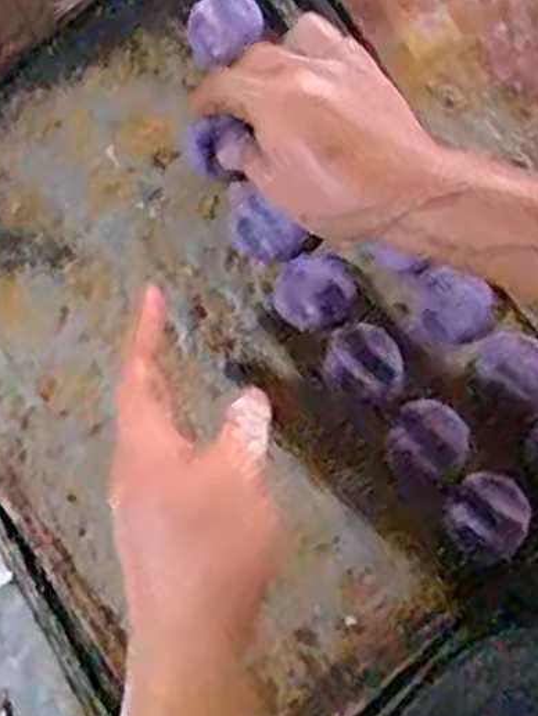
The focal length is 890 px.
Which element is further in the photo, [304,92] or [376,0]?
[376,0]

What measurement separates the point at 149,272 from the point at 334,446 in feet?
0.501

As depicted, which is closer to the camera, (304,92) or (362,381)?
(304,92)

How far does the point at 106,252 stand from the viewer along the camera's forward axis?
1.772 ft

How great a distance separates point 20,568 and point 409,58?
1.364ft

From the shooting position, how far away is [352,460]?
0.538 metres

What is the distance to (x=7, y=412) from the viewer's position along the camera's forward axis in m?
0.520

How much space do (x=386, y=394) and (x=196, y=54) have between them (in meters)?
0.244

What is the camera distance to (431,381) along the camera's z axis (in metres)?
0.538

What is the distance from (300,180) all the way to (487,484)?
20.5 cm

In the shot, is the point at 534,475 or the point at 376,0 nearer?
the point at 534,475

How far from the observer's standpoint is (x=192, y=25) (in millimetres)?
550

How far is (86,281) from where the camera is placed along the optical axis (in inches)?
21.12

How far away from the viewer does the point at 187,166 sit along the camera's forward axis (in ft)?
1.775

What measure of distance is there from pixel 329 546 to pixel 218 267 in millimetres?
175

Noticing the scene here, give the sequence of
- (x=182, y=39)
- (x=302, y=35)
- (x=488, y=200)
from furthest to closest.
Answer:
(x=182, y=39) → (x=302, y=35) → (x=488, y=200)

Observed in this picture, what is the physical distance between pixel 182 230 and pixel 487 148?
0.704 feet

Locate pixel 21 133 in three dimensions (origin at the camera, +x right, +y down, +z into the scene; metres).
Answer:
(-0.157, -0.143, 0.549)

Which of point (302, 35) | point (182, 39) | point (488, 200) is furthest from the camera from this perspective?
point (182, 39)

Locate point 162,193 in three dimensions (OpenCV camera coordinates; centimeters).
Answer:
(-6.6, -10.2, 54.3)

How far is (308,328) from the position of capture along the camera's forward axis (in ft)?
1.783

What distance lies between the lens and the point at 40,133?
549 mm

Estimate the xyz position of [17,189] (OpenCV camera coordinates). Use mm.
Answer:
(-157, -105, 543)
